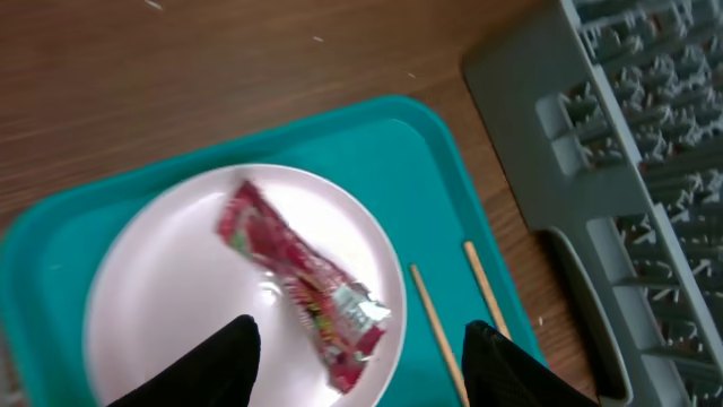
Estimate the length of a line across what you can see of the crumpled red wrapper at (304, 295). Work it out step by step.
Real size ≈ 12.7 cm
Edges: (221, 218), (371, 357)
Size in the image = √((371 − 221)² + (357 − 218)²) = 205 px
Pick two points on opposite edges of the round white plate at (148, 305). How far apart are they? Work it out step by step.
Real size ≈ 18.3 cm
Edges: (93, 285), (402, 285)
Size in the image = 402 − 93 = 309 px
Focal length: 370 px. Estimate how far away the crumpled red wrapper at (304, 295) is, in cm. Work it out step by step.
Distance from the camera = focal length × real size ÷ size in the image = 370 × 12.7 ÷ 205 = 22.9 cm
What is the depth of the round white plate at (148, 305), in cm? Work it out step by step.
Distance from the camera = focal length × real size ÷ size in the image = 370 × 18.3 ÷ 309 = 21.9 cm
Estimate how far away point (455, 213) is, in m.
0.298
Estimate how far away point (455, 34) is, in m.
0.331
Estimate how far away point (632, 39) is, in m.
0.342
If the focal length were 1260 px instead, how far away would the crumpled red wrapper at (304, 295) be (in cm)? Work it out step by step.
Distance from the camera = focal length × real size ÷ size in the image = 1260 × 12.7 ÷ 205 = 78.1 cm
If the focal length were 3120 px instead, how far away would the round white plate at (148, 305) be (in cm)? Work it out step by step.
Distance from the camera = focal length × real size ÷ size in the image = 3120 × 18.3 ÷ 309 = 184.8 cm
